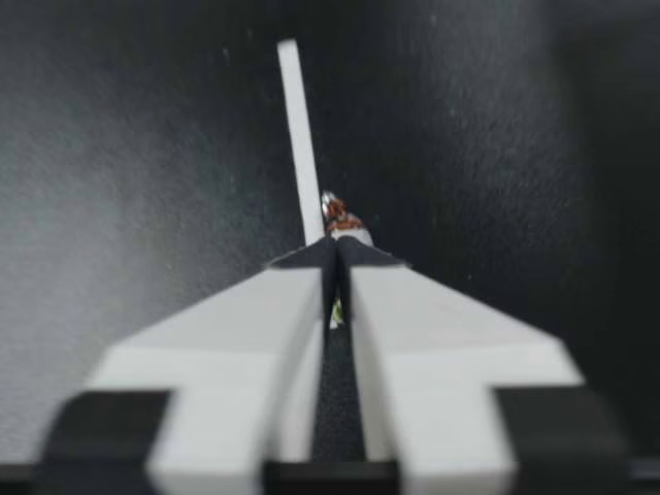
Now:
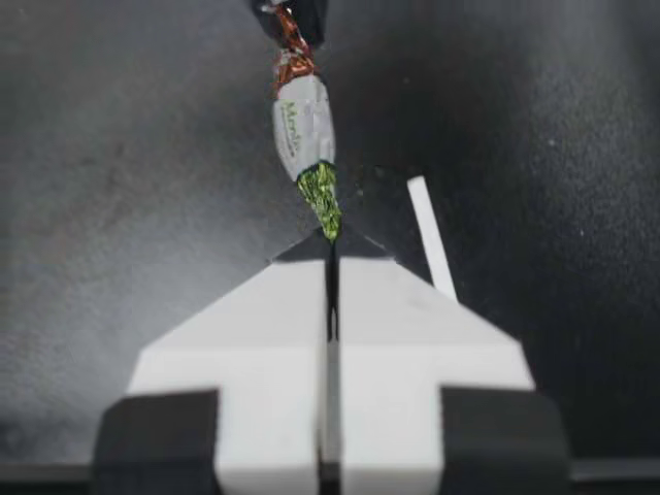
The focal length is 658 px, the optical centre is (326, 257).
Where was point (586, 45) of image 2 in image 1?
out of view
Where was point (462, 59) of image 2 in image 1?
out of view
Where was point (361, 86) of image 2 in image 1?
out of view
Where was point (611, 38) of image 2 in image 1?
out of view
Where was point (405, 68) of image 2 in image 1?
out of view
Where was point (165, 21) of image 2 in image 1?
out of view
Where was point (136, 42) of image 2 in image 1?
out of view
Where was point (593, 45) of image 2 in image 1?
out of view
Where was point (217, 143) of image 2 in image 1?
out of view
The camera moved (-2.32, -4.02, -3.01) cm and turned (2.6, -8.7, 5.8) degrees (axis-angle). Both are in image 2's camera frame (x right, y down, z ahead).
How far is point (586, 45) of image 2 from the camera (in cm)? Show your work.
Match in image 1: out of view, so can't triangulate
Depth by eye ≈ 33.1 cm
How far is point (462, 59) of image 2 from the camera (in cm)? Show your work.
Match in image 1: out of view, so can't triangulate
Depth by eye ≈ 34.5 cm
